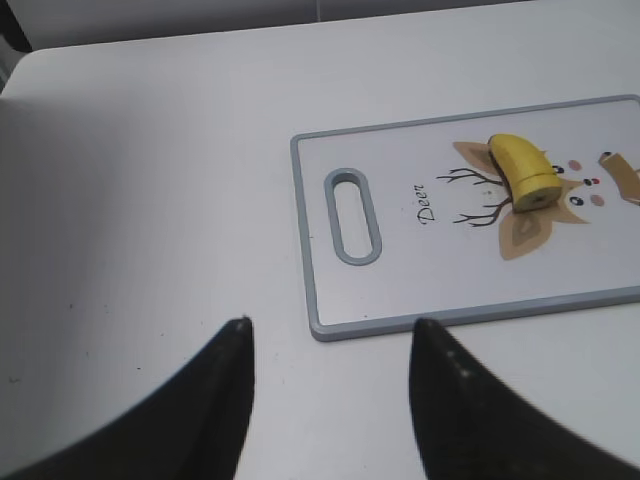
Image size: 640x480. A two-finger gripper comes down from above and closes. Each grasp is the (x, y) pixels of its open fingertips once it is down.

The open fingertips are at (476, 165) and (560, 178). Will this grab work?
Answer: Yes

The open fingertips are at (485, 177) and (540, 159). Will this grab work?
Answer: Yes

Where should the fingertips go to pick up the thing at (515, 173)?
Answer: [[480, 180], [558, 168]]

